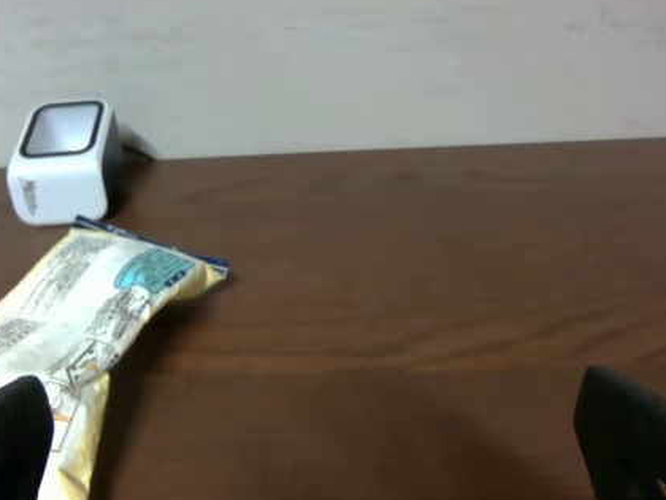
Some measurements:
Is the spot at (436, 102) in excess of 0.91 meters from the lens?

No

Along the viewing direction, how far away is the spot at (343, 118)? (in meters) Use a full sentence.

Seen from the camera, the spot at (343, 118) lies at a depth of 0.597 meters.

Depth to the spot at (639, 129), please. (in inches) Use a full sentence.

The depth of the spot at (639, 129) is 24.5 inches.

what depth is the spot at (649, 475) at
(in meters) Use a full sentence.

The camera is separated from the spot at (649, 475) by 0.082 meters.

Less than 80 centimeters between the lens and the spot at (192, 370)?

Yes

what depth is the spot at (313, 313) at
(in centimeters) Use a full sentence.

From the lens, the spot at (313, 313) is about 37.0 centimeters away.

